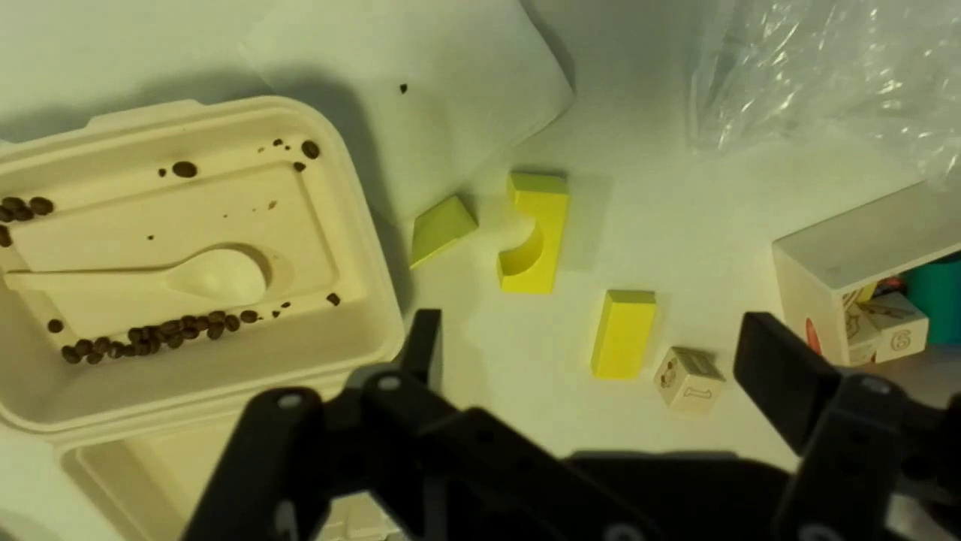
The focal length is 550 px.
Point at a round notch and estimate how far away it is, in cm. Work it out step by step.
Location: (551, 234)
Edge pixels: (526, 293), (540, 173)
Size in pixels = sqrt((540 - 526)^2 + (293 - 173)^2) = 121 px
Real size: about 6.8 cm
Distance = focal length * real size / size in pixels = 550 * 6.8 / 121 = 30.9 cm
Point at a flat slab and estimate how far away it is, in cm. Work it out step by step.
Location: (624, 338)
Edge pixels: (614, 379), (633, 290)
Size in pixels = sqrt((633 - 614)^2 + (379 - 290)^2) = 91 px
Real size: about 6.2 cm
Distance = focal length * real size / size in pixels = 550 * 6.2 / 91 = 37.5 cm
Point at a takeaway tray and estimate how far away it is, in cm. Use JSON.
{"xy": [359, 202], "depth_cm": 26.5}
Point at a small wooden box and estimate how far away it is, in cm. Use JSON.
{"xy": [811, 300], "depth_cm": 32.1}
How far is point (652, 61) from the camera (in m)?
0.286
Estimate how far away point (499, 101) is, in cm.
28.9
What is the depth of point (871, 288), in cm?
35.2
